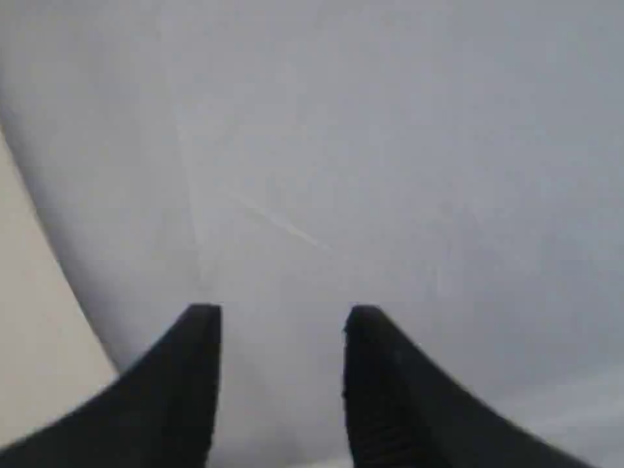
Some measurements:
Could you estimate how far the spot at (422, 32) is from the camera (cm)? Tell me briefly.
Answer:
The spot at (422, 32) is at a depth of 56.2 centimetres.
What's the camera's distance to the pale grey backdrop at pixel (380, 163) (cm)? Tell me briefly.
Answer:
Measured from the camera, the pale grey backdrop at pixel (380, 163) is 59.9 centimetres away.
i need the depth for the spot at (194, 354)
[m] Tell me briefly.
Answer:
The spot at (194, 354) has a depth from the camera of 0.092 metres.
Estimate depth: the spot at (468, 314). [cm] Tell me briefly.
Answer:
The distance between the lens and the spot at (468, 314) is 63.9 centimetres.
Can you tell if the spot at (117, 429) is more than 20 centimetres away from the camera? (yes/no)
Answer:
no
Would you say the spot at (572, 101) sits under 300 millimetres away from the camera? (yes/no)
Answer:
no
